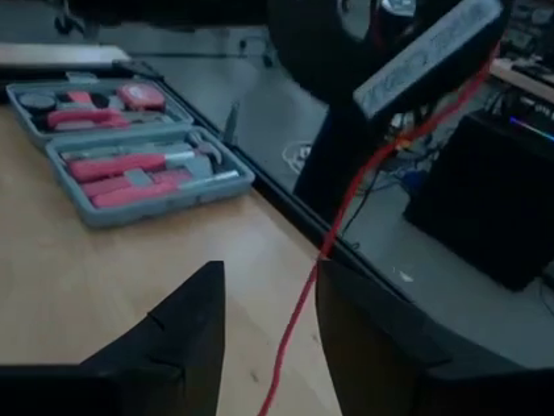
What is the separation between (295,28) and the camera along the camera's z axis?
0.14 metres

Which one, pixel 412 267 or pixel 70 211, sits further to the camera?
pixel 412 267

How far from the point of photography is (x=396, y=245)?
6.611 feet

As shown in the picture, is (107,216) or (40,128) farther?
(40,128)

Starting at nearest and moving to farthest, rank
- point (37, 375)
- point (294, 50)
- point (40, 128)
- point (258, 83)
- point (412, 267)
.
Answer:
point (37, 375)
point (294, 50)
point (40, 128)
point (412, 267)
point (258, 83)

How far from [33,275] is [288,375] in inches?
8.43

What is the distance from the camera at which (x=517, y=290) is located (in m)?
2.00

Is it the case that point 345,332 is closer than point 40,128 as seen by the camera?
Yes

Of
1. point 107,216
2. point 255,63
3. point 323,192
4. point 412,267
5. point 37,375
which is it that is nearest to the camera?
point 37,375

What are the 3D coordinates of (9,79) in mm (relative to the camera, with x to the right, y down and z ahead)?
(-340, -164, 505)

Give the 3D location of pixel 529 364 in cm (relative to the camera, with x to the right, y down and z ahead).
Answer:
(93.6, 58.3, 169.7)

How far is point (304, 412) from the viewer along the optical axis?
312 mm

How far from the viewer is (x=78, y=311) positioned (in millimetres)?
306

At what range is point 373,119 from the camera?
138 mm

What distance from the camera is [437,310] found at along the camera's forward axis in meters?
1.76

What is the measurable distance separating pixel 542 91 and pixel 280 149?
1.21 meters

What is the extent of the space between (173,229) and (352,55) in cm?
31.1

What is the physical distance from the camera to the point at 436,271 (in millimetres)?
1954

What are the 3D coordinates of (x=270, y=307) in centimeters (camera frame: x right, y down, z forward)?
(-0.7, 8.8, 37.9)

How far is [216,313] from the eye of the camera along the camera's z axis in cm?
7.9

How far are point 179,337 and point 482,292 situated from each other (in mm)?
2115

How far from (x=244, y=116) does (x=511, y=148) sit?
1382 mm
